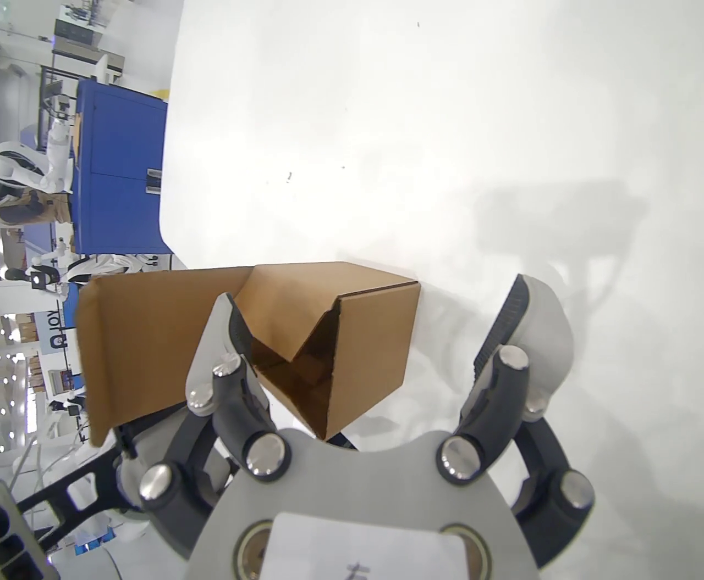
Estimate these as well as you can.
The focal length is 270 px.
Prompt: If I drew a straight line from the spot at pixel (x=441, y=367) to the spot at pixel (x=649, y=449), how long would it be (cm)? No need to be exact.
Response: about 11 cm

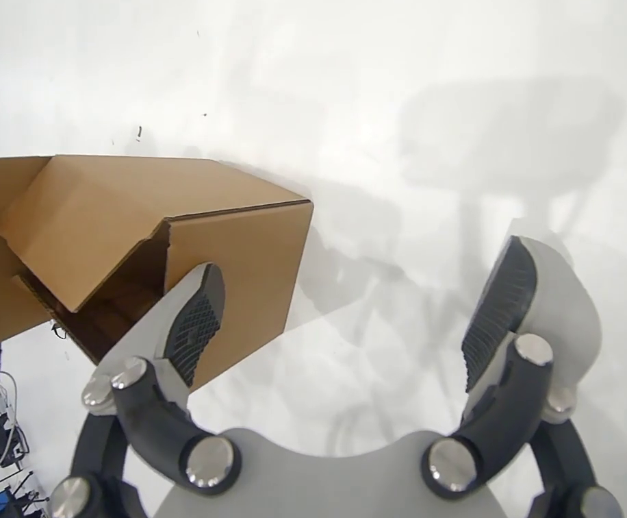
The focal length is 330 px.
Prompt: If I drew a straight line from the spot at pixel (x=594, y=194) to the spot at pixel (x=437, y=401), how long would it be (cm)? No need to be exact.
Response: about 10 cm

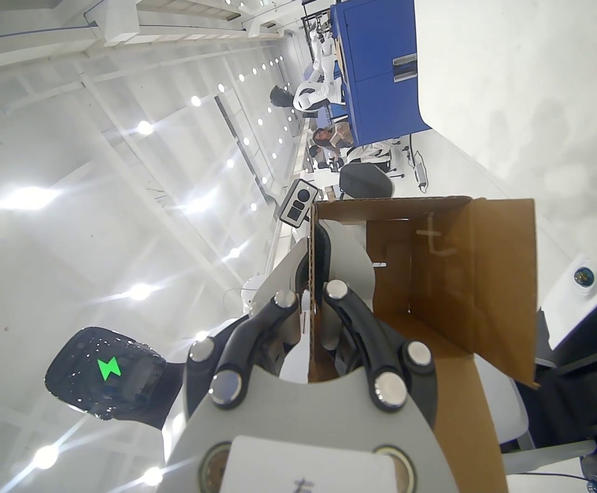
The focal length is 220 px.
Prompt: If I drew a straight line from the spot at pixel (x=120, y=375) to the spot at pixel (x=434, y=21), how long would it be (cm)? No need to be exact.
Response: about 92 cm

